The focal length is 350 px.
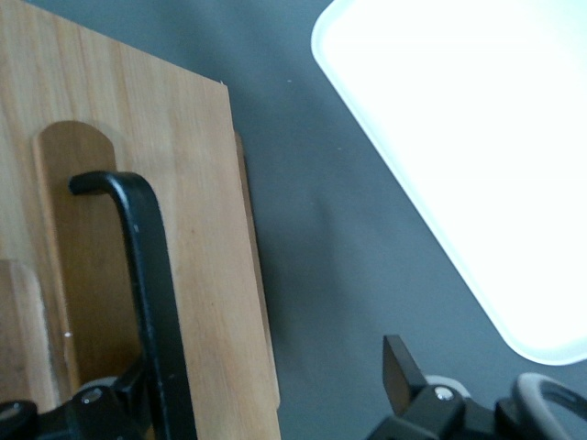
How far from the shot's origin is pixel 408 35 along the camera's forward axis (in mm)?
319

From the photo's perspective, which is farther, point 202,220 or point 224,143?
point 224,143

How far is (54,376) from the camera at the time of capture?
122 mm

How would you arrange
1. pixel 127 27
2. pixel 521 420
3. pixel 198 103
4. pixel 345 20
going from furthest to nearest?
pixel 127 27 → pixel 345 20 → pixel 198 103 → pixel 521 420

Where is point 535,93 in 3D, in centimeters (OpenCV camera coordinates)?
(19.2, -10.2, 28.2)

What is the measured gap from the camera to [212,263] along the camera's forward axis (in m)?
0.194

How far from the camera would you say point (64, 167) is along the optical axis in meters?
0.133

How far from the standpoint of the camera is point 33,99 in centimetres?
13.1

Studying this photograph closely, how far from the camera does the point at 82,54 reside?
150 millimetres

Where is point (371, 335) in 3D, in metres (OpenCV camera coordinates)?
(0.078, 0.121, 0.368)

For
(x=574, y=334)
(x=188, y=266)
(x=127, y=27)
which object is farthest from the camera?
(x=127, y=27)

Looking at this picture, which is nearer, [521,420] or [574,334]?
[521,420]

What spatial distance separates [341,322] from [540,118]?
0.263 m

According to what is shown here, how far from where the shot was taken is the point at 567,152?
10.92 inches

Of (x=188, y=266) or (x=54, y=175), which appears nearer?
(x=54, y=175)

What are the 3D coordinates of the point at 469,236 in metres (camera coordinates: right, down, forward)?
(0.154, 0.015, 0.316)

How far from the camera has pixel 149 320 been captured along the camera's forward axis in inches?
4.42

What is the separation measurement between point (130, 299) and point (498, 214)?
0.292 metres

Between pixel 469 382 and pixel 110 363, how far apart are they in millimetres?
319

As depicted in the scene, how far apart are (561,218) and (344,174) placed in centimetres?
19.0

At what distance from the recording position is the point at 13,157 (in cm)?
12.3

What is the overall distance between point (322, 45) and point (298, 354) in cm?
33.9

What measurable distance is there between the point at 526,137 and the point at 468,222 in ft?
0.272
